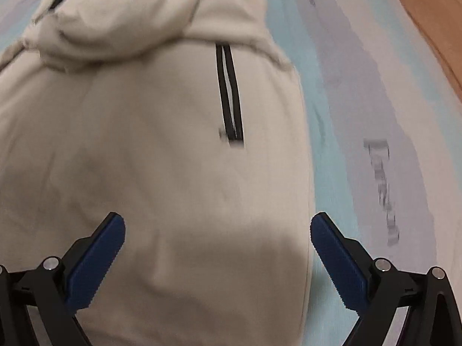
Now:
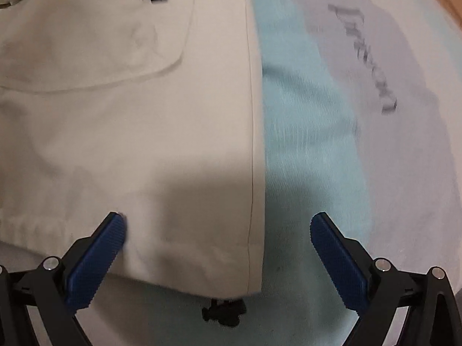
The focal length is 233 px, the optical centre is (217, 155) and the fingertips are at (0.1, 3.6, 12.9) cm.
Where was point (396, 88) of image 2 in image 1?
[400, 221]
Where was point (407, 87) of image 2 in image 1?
[410, 217]
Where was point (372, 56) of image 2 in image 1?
[389, 195]
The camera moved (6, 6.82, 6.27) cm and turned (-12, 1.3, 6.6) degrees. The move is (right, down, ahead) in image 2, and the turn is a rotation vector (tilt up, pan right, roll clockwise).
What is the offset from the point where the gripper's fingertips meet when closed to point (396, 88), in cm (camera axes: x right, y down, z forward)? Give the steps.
Match in image 1: (400, 221)
Lens distortion: too large to triangulate
Depth ≈ 14.0 cm
Right of the camera ≈ 14.4 cm
Down from the camera ≈ -5.4 cm
Offset = (right, down, depth) - fingertips = (14.4, -5.4, 14.0) - (0.1, 3.6, 12.9) = (14.3, -9.0, 1.1) cm
Between the fingers? no
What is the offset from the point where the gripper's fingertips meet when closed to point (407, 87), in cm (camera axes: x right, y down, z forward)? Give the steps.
Match in image 1: (410, 217)
Lens distortion: too large to triangulate
Depth ≈ 14.1 cm
Right of the camera ≈ 16.1 cm
Down from the camera ≈ -5.8 cm
Offset = (right, down, depth) - fingertips = (16.1, -5.8, 14.1) - (0.1, 3.6, 12.9) = (16.0, -9.4, 1.2) cm
Between the fingers? no
